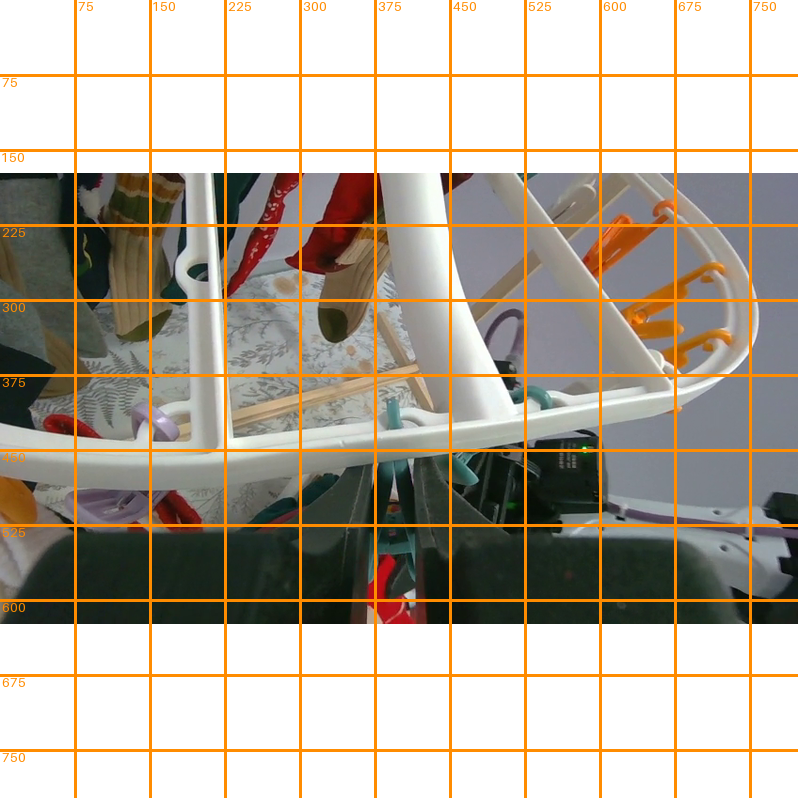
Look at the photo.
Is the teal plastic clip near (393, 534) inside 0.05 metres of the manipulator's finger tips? Yes.
